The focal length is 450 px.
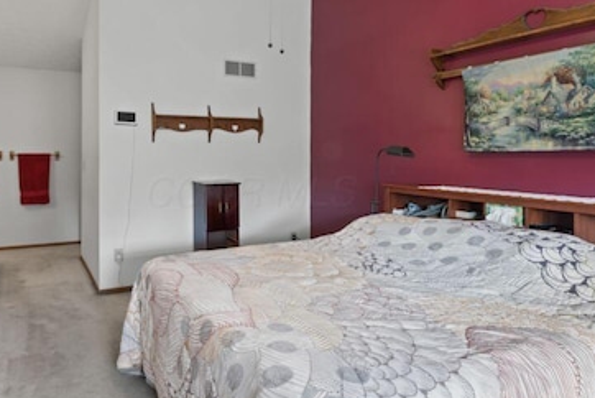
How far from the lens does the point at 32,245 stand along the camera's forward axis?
6019mm

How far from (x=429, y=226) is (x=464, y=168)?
0.87 meters

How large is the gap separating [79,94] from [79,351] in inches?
183

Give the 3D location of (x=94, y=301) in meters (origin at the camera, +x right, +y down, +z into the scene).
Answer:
(-1.73, 0.87, 3.68)

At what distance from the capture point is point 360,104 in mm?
4106

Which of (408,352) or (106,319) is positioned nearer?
(408,352)

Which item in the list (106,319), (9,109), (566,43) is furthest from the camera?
(9,109)

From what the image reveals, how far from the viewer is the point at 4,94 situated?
5701mm

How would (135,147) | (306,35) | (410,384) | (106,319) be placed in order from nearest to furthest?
(410,384)
(106,319)
(135,147)
(306,35)

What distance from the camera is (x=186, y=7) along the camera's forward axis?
160 inches

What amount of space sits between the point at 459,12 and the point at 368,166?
1.38m

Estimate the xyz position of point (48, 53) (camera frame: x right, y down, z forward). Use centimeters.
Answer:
(-317, -185, 542)

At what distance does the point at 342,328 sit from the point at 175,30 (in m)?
3.42

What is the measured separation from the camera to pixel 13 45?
507 centimetres

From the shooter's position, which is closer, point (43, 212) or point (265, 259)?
point (265, 259)

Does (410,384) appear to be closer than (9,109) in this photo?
Yes

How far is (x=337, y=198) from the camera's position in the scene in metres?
4.45

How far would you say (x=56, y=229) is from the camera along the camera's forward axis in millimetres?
6223

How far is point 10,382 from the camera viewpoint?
232 cm

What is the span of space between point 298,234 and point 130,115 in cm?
211

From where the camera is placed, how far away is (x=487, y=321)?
167cm

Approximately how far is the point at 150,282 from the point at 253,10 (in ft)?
10.6

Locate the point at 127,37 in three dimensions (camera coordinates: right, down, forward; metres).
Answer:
(-1.49, -1.41, 3.78)
